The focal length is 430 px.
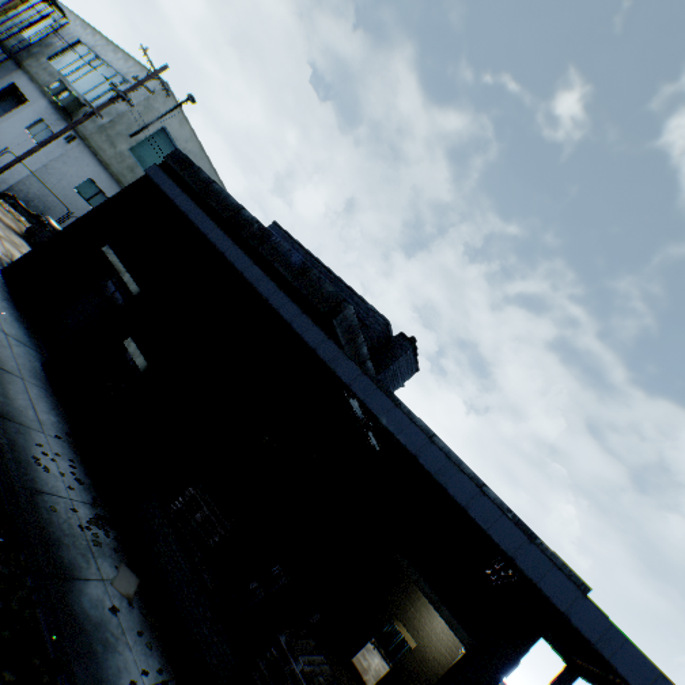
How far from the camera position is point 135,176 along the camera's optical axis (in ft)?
80.8

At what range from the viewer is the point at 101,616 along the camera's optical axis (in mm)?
7028

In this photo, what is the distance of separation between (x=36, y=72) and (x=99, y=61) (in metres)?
4.30

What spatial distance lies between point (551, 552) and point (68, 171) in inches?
1046

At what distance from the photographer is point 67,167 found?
2247 centimetres

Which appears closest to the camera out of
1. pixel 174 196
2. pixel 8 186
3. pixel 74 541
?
pixel 74 541

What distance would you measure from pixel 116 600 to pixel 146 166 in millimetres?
23606

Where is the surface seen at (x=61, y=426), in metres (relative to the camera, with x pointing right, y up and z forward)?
(-6.73, -2.02, 10.46)

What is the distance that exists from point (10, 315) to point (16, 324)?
299 mm

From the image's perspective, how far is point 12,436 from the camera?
334 inches

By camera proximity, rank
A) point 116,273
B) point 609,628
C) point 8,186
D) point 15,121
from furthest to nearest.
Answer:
point 15,121 → point 8,186 → point 116,273 → point 609,628

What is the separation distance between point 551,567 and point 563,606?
0.48m

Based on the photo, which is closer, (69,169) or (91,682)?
(91,682)

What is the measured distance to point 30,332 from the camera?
12.9 meters

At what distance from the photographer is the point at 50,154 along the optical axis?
72.7 ft

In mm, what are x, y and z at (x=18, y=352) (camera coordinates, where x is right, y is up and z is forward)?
(-8355, -280, 11285)

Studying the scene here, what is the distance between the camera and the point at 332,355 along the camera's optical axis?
850cm

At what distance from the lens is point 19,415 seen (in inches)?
364

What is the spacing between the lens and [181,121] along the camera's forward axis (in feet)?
80.1

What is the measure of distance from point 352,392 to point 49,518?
5828 mm

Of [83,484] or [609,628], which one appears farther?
[83,484]

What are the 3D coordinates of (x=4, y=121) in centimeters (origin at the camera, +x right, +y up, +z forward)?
(-1909, 1247, 2506)

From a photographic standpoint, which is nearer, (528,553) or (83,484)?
(528,553)
